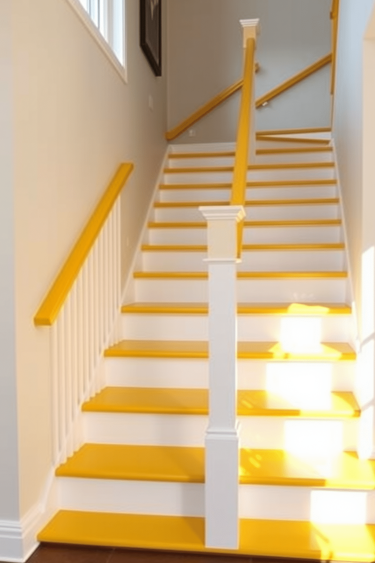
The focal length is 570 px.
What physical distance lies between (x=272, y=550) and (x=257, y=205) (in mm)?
2640

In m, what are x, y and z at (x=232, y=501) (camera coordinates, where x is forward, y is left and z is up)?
(2.23, -0.17, -0.86)

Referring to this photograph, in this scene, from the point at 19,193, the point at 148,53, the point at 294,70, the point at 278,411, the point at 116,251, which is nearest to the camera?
the point at 19,193

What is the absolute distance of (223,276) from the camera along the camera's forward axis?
221cm

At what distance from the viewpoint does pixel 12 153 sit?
82.6 inches

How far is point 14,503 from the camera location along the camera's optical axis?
7.27 feet

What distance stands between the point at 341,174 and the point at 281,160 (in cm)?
97

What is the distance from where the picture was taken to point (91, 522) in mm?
2413

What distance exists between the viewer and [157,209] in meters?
4.51

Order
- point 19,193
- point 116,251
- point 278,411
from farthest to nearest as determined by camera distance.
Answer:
1. point 116,251
2. point 278,411
3. point 19,193

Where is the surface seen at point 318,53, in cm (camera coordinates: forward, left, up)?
(591, -135, 236)

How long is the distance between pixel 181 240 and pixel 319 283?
1.14 meters

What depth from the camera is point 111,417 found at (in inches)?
108

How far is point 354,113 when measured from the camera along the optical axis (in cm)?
309

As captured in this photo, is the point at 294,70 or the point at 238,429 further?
the point at 294,70

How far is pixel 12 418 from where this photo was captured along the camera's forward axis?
2.18 m

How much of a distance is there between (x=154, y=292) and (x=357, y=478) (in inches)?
73.9

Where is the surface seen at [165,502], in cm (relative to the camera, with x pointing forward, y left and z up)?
(245, 10, -94)

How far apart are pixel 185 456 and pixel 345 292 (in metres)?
1.55

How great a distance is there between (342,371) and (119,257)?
145cm

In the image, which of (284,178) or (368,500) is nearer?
(368,500)

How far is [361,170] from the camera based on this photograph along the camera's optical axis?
8.91 feet

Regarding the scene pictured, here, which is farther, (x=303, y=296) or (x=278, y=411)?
(x=303, y=296)
